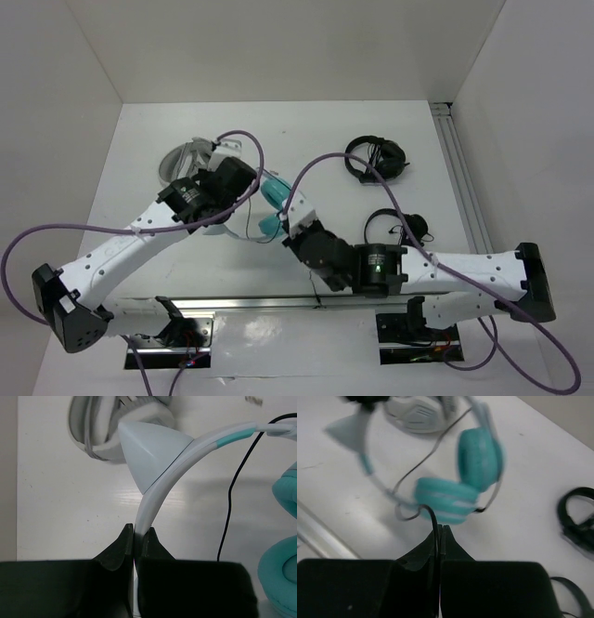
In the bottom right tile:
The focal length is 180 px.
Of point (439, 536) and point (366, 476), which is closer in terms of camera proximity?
point (439, 536)

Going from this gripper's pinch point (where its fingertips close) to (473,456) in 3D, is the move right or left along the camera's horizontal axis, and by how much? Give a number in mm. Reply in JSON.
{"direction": "right", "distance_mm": 36}

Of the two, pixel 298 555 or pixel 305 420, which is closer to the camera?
pixel 298 555

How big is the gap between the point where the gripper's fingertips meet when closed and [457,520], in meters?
0.081

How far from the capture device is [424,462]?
456 mm

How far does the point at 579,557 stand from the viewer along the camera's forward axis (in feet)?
1.444

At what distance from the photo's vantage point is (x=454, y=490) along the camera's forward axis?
0.702 ft

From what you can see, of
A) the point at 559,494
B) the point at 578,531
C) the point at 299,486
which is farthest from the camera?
the point at 559,494

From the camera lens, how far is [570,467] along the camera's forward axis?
21.75 inches

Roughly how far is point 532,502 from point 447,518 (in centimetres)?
33.3

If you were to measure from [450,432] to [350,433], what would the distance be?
1.131 feet

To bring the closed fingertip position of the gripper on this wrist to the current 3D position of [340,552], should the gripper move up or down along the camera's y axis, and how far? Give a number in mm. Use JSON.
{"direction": "down", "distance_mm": 70}

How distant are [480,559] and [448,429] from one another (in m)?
0.360

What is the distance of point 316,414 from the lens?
0.448 meters

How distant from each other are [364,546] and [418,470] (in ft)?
0.682

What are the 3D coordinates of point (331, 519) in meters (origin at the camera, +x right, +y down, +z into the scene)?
(-0.238, 0.028, 0.363)

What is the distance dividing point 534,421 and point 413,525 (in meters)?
0.530

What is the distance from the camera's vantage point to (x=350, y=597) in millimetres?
30

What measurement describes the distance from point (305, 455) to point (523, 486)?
1.741 feet

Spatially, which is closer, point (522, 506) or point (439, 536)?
point (439, 536)

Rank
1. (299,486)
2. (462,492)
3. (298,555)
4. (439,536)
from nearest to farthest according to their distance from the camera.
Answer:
(439,536)
(462,492)
(298,555)
(299,486)

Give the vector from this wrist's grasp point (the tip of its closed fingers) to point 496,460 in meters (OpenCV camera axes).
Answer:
(0.065, -0.077, 0.081)

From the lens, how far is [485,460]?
0.225 metres

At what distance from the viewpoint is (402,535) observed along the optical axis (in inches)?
14.88

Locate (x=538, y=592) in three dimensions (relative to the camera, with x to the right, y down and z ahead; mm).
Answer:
(15, 14, 30)

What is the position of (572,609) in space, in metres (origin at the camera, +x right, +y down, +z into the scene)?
(0.264, 0.223, 0.385)

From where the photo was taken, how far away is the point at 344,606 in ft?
0.094
